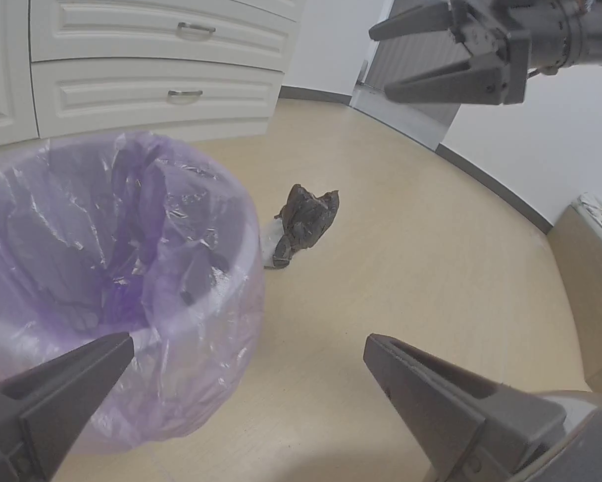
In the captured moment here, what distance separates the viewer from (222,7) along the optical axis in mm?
487

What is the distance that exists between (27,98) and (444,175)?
1.926 metres

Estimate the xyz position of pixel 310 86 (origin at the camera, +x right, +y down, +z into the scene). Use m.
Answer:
(0.111, -1.177, 1.783)

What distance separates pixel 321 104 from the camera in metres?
1.896

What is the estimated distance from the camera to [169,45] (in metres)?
0.463

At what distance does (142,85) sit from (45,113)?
0.823ft

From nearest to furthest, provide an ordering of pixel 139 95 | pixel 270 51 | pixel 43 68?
pixel 43 68
pixel 139 95
pixel 270 51

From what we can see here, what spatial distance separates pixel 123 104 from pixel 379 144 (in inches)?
55.36

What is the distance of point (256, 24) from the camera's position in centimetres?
59.8

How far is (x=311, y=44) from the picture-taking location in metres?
1.499

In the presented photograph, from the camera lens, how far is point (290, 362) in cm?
36.7

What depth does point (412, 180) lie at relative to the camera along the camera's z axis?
1.198 m

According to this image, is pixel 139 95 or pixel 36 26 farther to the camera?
pixel 139 95

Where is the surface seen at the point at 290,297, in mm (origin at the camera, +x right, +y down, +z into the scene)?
(-17, 100, 452)

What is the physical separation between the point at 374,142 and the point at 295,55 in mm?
786

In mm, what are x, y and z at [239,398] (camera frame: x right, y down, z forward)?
(-71, 206, 302)

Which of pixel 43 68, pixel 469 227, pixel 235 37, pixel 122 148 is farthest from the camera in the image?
pixel 469 227

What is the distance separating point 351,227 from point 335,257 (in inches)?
5.89

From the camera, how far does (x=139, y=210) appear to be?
20.6cm

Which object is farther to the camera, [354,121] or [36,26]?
[354,121]

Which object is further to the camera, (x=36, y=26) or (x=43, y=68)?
(x=43, y=68)

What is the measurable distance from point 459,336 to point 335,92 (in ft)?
7.127

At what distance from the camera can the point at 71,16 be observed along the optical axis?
253 millimetres
